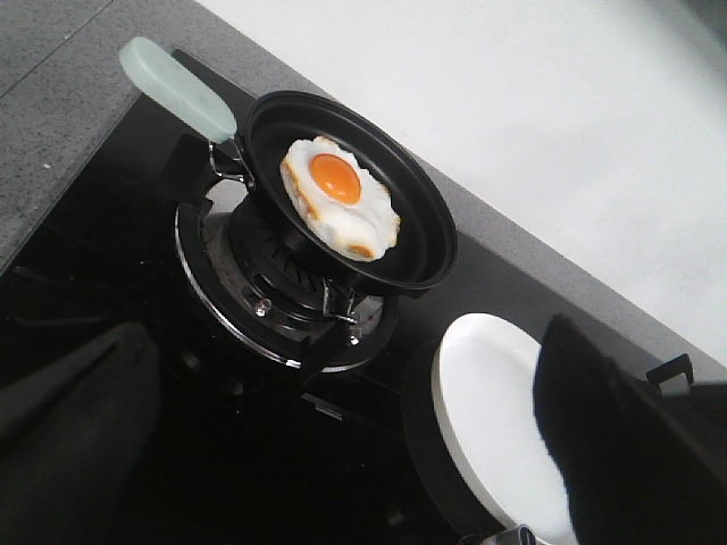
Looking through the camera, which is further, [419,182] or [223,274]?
[419,182]

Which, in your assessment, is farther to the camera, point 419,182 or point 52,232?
point 419,182

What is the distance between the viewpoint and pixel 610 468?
0.268ft

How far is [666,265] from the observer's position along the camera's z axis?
74.8cm

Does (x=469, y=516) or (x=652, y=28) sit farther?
(x=652, y=28)

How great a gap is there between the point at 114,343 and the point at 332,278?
0.766 feet

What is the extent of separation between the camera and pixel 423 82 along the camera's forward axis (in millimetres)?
594

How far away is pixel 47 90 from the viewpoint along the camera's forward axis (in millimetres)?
368

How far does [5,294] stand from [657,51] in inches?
22.92

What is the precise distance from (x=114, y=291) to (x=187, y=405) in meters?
0.075

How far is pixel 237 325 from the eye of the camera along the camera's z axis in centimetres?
33.0

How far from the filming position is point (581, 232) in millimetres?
721

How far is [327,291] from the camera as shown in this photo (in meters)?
0.321

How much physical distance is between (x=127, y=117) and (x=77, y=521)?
14.54 inches

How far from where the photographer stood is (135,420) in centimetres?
8.9

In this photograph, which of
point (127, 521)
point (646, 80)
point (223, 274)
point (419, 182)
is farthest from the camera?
point (646, 80)

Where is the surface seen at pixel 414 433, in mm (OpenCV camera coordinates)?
(34, 128, 384)

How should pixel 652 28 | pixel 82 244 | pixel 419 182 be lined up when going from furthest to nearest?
pixel 652 28 > pixel 419 182 > pixel 82 244

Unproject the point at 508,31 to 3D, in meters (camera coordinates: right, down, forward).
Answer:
(0.141, -0.212, 0.551)

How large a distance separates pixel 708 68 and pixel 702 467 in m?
0.612

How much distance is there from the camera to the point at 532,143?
0.635 metres

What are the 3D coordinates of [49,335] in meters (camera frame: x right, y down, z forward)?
(-0.152, 0.043, 0.271)
